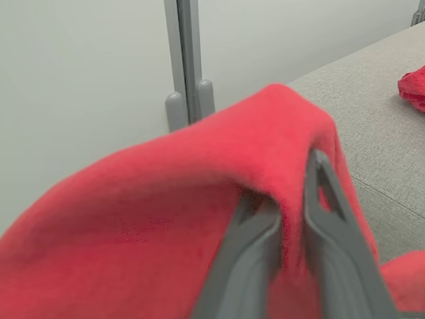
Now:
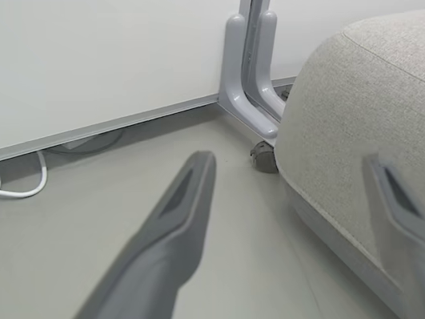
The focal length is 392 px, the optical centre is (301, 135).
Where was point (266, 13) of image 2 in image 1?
[201, 82]
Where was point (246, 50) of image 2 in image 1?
[191, 117]
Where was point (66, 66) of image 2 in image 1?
[28, 181]
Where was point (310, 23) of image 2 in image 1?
[245, 78]
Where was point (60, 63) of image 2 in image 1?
[23, 180]
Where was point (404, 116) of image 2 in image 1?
hidden
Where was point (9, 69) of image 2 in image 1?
out of view
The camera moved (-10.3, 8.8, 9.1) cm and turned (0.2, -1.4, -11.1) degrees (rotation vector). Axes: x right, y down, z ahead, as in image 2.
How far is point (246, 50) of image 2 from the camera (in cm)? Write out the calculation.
Same point in image 1: (191, 117)
Lens distortion: small
Without the rotation = (191, 117) rotated by (-0.2, 1.4, 11.1) degrees = (207, 99)
Shift in y = 99 - 50 = 49 px
Pixels from centre = 99 - 135 = -36 px
Depth = (focal length * move down - pixels from centre * move ahead) / shift = (392 * 8.8 - (-36) * 9.1) / 49 = (3449.6 - (-327.6)) / 49 = 3777.2 / 49 = 77.1 cm
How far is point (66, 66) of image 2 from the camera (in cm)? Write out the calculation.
Same point in image 1: (28, 181)
Lens distortion: too large to triangulate
Estimated depth ≈ 54.4 cm
